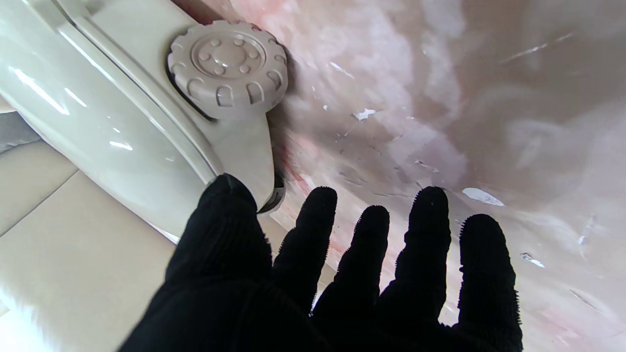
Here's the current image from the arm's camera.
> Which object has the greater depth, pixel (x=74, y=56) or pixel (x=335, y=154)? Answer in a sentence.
The farther one is pixel (x=335, y=154).
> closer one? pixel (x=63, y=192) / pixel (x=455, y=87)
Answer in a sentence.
Pixel (x=455, y=87) sits closer.
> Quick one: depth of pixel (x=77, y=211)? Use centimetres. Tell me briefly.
53.8 cm from the camera.
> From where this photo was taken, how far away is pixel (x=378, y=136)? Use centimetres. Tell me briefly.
About 14.4 cm from the camera.
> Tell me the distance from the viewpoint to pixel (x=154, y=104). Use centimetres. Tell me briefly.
Looks like 12.1 cm.
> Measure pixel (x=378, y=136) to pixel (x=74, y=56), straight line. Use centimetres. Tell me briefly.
About 14.7 cm apart.
